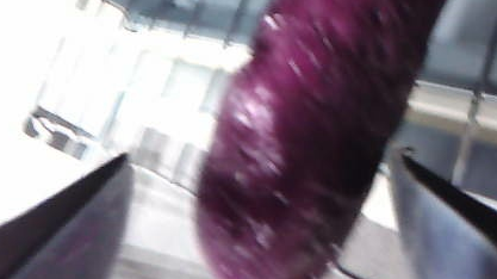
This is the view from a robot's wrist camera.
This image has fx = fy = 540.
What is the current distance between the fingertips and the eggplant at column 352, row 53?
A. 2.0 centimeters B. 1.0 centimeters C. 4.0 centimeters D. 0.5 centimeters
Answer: C.
